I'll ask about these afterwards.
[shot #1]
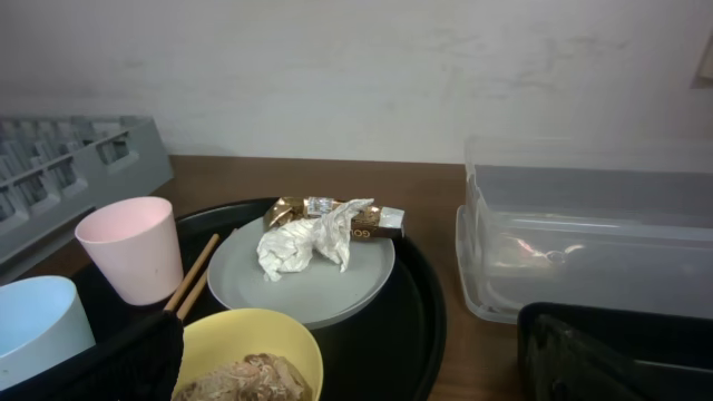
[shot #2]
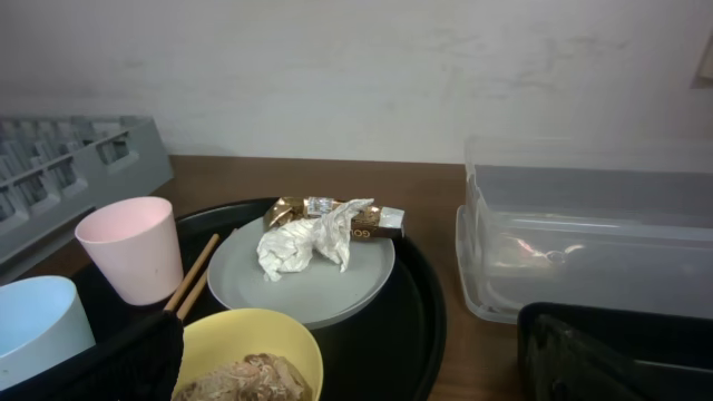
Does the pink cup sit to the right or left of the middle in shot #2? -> Left
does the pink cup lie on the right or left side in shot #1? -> Left
